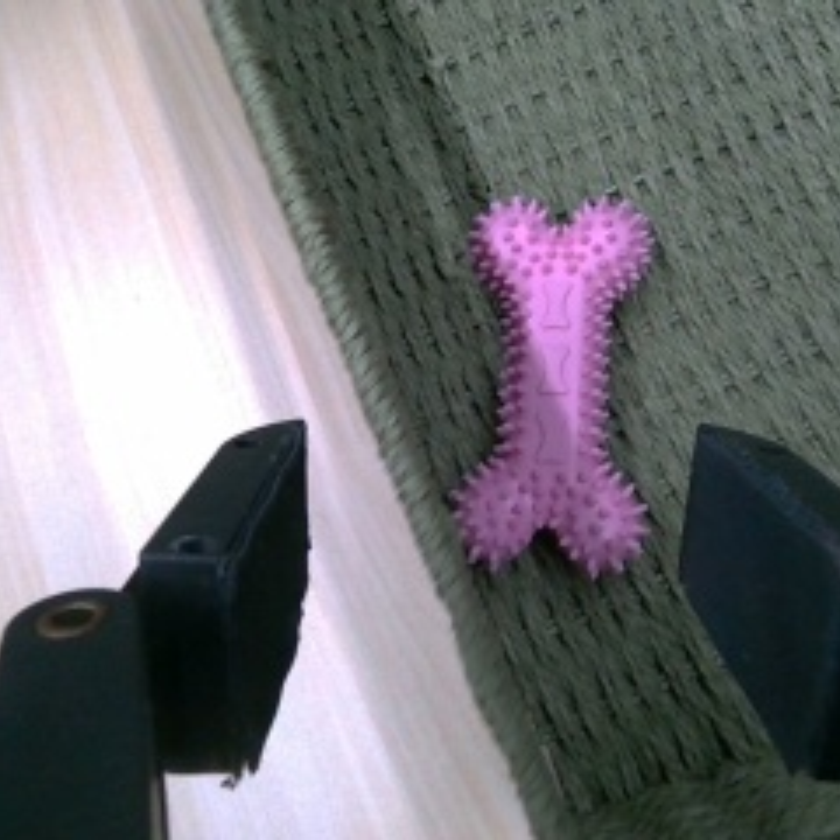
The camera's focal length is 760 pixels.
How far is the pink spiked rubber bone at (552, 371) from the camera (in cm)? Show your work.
True span ≈ 9.3 cm
Edges: (551, 526), (554, 225)
Apparent span = √((554 - 551)² + (526 - 225)²) = 301 px
Distance = focal length × true span / apparent span = 760 × 9.3 / 301 = 23.5 cm
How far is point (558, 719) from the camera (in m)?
0.235
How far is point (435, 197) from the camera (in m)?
0.274
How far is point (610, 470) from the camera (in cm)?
24.9
